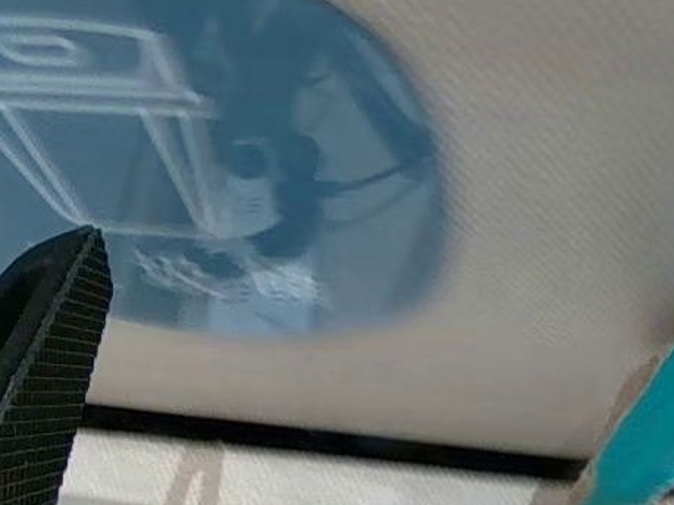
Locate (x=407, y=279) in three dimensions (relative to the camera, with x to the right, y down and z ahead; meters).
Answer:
(0.012, 0.004, 0.157)

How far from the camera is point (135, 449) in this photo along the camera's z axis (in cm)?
22.3

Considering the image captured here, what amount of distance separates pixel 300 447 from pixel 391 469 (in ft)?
0.073

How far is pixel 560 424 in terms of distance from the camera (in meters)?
0.190

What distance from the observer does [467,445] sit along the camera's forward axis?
0.207 meters

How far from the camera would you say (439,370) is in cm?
18.1

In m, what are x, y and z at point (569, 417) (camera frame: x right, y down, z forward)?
(0.046, 0.033, 0.187)

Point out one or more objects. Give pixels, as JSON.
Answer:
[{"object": "blue oval sticker", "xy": [72, 113]}]

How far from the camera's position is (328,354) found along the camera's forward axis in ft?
0.605

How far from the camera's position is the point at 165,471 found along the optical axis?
22.3 centimetres

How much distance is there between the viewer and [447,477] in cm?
21.0

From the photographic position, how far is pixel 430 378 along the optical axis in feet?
0.604
